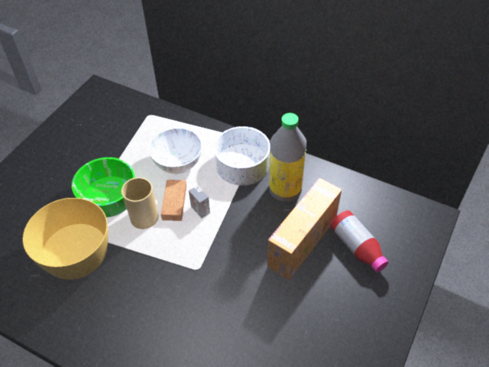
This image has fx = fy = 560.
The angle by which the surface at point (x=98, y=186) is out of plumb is 90 deg.
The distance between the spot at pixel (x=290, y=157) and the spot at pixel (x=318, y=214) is 122 millimetres.
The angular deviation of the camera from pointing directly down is 39 deg.
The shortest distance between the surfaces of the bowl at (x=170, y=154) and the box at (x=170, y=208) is 14 millimetres.
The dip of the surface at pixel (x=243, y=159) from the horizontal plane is 0 deg.
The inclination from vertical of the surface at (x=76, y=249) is 90 deg.
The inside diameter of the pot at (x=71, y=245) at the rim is 153 millimetres.
